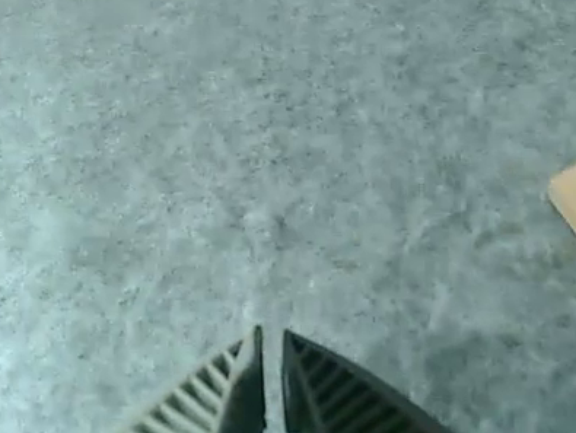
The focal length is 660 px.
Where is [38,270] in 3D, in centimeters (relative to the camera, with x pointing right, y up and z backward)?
(-8.6, -1.9, -23.7)

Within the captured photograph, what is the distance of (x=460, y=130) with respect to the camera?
0.683 feet

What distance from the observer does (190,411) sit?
9.8 cm

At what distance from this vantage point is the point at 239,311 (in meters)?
0.202

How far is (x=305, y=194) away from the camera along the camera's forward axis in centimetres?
21.5

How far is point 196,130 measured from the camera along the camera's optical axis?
0.248 m

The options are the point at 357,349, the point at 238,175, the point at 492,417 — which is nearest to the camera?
the point at 492,417

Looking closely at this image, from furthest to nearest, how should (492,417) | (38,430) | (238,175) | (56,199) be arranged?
(56,199) > (238,175) > (38,430) > (492,417)

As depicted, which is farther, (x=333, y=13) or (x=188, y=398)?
(x=333, y=13)

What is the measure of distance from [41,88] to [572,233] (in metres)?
0.223

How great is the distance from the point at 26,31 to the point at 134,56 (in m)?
0.068

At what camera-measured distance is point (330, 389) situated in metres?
0.109

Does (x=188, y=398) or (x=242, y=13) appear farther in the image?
(x=242, y=13)

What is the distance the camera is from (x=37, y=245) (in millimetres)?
243

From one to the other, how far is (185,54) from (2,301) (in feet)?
0.382

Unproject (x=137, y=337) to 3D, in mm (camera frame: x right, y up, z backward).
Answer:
(-47, -38, -209)

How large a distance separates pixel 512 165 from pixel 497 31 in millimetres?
56

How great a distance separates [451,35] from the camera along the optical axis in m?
0.229

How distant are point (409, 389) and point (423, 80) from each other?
0.351ft

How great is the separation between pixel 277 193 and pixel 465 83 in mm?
72

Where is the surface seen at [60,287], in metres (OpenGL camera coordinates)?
(-0.077, -0.024, -0.230)

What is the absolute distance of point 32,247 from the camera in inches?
9.58

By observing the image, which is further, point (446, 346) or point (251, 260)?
point (251, 260)
